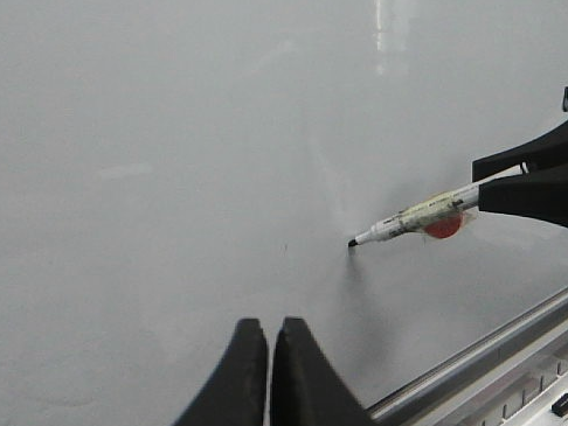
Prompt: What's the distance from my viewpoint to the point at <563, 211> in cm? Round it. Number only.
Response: 35

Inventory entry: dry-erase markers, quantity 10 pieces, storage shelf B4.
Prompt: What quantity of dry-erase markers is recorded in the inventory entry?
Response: 10 pieces

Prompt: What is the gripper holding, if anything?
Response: A white marker with a black tip

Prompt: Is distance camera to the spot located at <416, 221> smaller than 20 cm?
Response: Nope.

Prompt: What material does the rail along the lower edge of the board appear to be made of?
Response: The rail appears to be made of metal.

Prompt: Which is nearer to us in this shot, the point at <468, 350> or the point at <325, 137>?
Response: point at <325, 137>

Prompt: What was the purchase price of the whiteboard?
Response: The purchase price cannot be determined from the photo.

